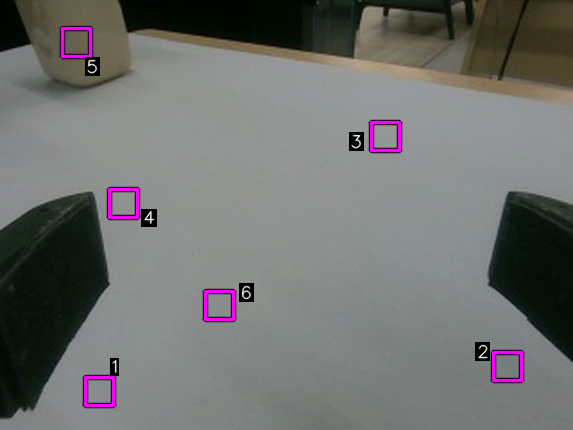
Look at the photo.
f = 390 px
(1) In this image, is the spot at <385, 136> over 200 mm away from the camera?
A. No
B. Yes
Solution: B
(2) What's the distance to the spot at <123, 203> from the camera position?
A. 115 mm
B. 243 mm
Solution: B
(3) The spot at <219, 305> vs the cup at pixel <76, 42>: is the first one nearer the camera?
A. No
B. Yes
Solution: B
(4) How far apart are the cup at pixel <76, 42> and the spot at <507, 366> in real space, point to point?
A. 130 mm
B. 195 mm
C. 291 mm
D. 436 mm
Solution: D
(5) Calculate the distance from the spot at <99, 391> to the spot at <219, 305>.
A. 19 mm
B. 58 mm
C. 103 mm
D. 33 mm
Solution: B
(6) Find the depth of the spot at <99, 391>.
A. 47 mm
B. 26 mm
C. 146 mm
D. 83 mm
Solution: C
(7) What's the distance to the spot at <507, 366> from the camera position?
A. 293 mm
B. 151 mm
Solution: B
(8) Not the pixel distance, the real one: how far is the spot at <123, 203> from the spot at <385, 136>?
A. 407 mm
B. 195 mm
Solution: B
